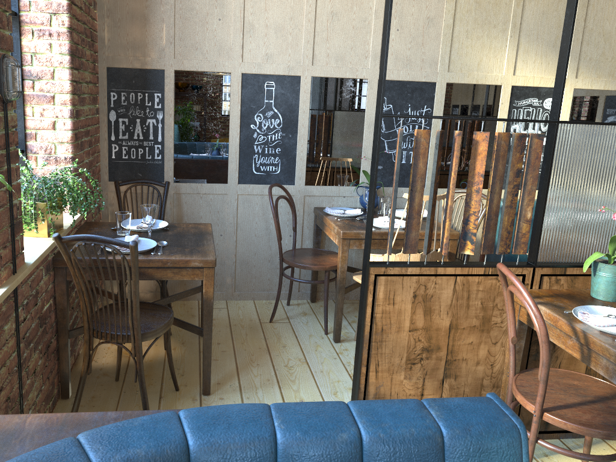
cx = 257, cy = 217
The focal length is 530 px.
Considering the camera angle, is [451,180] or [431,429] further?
[451,180]

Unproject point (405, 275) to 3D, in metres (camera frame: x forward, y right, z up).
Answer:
(2.16, 0.61, -0.24)

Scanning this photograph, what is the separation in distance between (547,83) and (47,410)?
3.88m

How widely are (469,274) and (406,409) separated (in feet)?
3.98

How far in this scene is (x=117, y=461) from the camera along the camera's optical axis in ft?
3.09

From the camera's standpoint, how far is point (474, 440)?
1.07 metres

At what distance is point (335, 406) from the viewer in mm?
1129

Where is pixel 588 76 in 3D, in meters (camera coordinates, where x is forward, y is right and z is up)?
(3.92, 2.44, 1.04)

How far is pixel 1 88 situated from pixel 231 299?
2549mm

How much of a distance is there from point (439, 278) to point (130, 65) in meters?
2.44

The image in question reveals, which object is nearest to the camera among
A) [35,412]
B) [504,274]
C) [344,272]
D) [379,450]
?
[379,450]

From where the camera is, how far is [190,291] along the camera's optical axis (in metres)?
3.17

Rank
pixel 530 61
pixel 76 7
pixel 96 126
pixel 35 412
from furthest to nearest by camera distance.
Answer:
1. pixel 530 61
2. pixel 96 126
3. pixel 76 7
4. pixel 35 412

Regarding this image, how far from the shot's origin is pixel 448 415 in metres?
1.12

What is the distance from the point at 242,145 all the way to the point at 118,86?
0.92 meters

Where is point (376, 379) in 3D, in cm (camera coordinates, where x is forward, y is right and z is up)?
(225, 51, -69)

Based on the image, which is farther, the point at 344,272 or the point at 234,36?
the point at 234,36

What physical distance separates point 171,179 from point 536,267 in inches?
93.4

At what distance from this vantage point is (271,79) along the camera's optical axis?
366 cm

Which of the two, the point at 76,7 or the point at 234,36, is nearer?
the point at 76,7

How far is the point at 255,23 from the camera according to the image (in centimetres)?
357

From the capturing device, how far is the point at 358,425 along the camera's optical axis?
3.55 feet

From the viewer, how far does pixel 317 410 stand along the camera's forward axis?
43.8 inches
